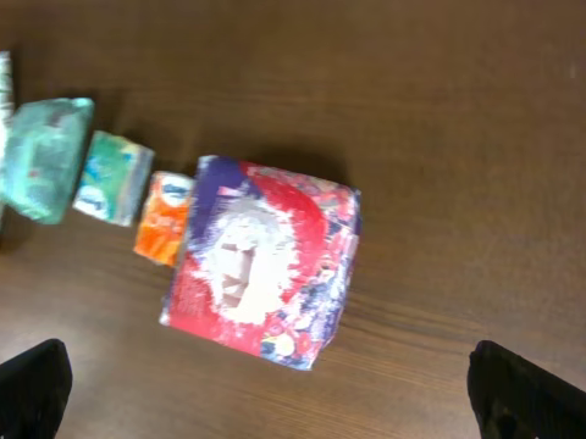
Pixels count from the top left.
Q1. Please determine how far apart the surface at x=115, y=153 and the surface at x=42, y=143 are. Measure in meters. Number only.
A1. 0.072

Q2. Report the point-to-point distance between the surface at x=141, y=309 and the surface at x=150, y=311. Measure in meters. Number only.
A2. 0.011

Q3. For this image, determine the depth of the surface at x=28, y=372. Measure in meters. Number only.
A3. 0.076

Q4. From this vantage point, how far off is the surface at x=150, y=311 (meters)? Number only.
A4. 0.351

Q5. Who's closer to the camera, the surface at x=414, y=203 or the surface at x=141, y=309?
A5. surface at x=414, y=203

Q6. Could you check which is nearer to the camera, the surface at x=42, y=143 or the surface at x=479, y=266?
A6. surface at x=479, y=266

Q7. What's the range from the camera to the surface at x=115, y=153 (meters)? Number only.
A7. 0.332

